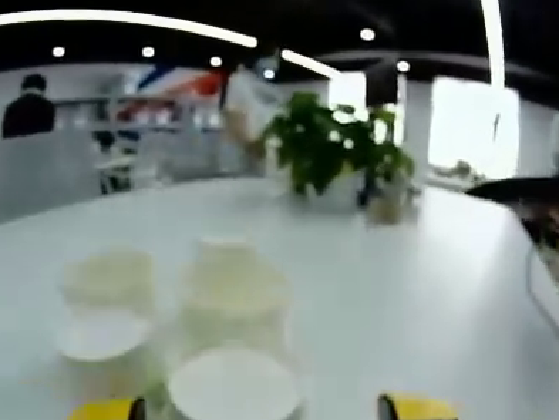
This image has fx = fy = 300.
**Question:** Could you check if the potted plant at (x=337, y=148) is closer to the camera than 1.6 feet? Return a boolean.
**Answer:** false

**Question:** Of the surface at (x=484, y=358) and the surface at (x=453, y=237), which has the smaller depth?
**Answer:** surface at (x=484, y=358)

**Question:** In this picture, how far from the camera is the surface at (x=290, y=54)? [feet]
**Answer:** 15.3

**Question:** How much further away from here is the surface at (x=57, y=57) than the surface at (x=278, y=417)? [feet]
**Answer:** 10.8

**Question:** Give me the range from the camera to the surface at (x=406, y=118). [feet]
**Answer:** 16.6

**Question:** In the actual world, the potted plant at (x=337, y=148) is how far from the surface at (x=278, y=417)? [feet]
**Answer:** 2.1

